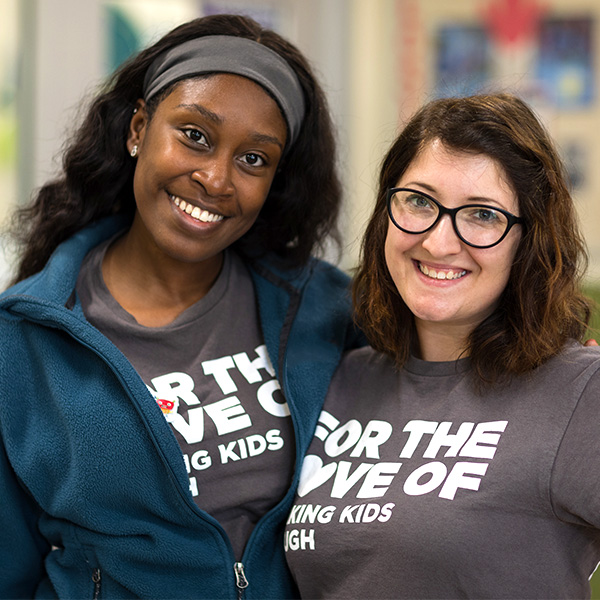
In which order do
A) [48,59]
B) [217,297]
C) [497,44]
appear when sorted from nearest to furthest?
[217,297] < [48,59] < [497,44]

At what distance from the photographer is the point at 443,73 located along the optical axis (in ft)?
14.7

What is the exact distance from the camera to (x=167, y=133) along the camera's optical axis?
5.60ft

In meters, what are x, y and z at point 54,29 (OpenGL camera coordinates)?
(-0.96, 1.06, -3.22)

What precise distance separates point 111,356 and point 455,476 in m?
0.67

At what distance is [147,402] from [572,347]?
793 mm

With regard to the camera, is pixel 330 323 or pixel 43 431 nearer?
pixel 43 431

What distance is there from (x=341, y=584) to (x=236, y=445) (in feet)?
1.11

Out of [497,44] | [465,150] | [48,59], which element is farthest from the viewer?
[497,44]

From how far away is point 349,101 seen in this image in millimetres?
4582

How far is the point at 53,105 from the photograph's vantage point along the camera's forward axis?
323cm

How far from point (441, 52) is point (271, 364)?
3.19 metres

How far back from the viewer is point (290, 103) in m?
1.79

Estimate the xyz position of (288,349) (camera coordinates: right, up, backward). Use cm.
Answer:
(-2, -11, -178)

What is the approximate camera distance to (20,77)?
10.4 feet

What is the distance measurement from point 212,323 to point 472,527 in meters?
0.71

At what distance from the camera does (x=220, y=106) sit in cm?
167

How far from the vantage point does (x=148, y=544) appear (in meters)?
1.59

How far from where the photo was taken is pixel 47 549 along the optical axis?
1761 mm

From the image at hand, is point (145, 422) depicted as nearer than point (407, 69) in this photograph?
Yes

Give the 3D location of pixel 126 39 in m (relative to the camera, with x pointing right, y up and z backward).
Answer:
(-0.73, 1.10, -3.46)

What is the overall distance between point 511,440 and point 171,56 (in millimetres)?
1060

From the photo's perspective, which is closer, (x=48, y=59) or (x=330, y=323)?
(x=330, y=323)
